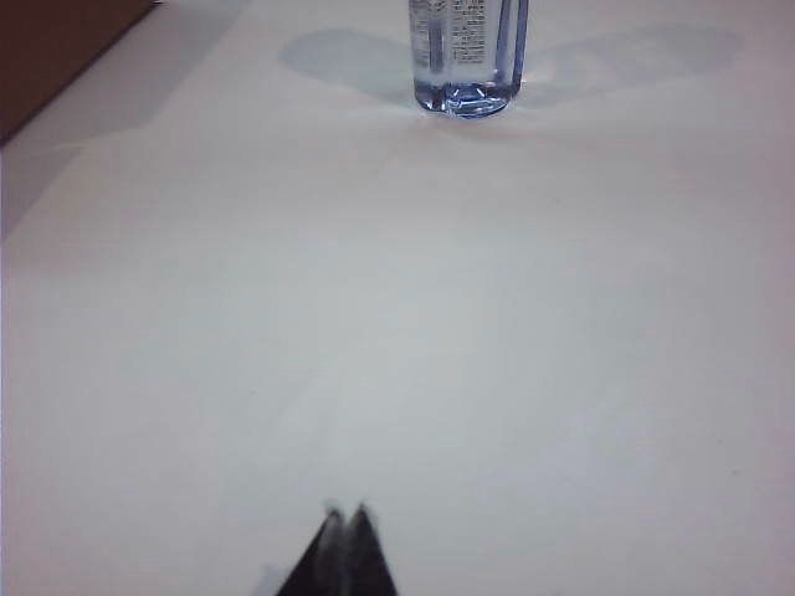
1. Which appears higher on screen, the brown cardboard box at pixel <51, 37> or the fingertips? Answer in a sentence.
In the picture, the brown cardboard box at pixel <51, 37> appears higher than the fingertips.
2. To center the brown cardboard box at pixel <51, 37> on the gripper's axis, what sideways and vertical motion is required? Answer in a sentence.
In the tool frame, pointing the fingers straight at the brown cardboard box at pixel <51, 37> calls for a shift of 8.7 inches to the left and 1.4 inches up.
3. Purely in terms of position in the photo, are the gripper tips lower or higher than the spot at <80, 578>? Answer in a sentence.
In the photo, the gripper tips appear higher than the spot at <80, 578>.
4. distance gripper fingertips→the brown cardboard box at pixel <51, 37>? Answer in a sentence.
The straight-line distance between the gripper tips and the brown cardboard box at pixel <51, 37> is 15.4 inches.
